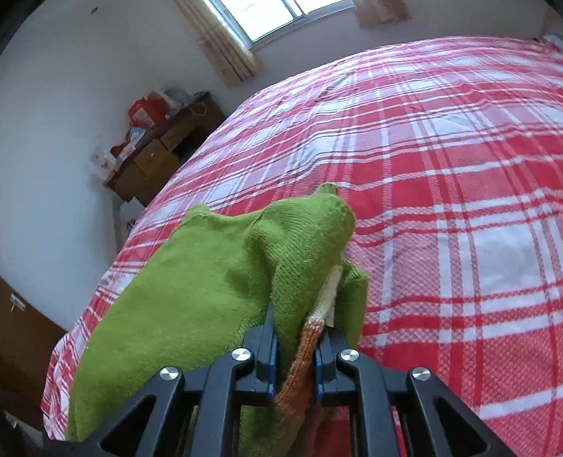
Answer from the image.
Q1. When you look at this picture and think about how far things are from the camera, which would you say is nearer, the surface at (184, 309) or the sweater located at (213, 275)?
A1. the surface at (184, 309)

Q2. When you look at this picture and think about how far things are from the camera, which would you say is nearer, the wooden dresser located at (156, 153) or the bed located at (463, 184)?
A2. the bed

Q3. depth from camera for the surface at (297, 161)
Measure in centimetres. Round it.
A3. approximately 27 cm

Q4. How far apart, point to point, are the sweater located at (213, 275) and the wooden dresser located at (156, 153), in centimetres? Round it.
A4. approximately 174 cm

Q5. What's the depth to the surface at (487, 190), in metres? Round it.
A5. approximately 0.12 m

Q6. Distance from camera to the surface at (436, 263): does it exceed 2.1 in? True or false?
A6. true

